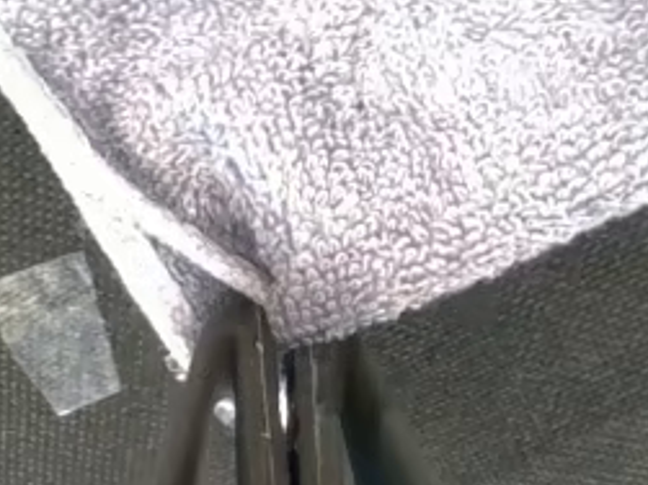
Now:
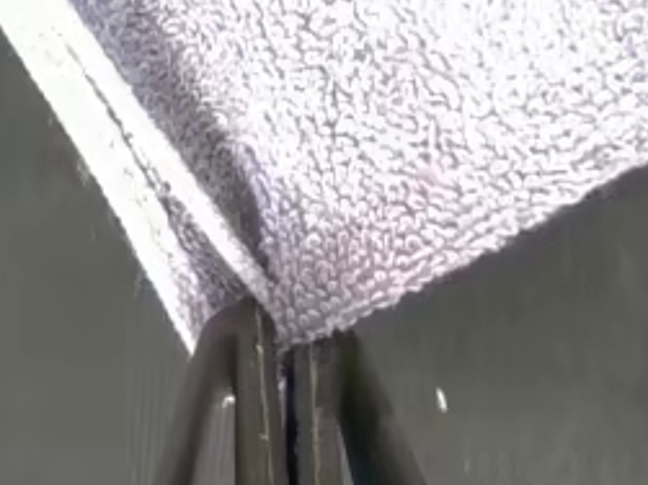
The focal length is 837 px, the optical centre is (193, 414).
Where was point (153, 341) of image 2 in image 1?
out of view
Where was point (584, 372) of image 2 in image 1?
out of view
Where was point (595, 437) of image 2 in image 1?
out of view
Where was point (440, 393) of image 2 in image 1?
out of view
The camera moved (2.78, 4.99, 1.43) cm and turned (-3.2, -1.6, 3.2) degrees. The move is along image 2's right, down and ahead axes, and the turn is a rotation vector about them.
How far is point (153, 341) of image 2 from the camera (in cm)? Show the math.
In image 1: out of view, so can't triangulate
Estimated depth ≈ 16.6 cm
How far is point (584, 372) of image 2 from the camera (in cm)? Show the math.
In image 1: out of view, so can't triangulate
Estimated depth ≈ 16.2 cm
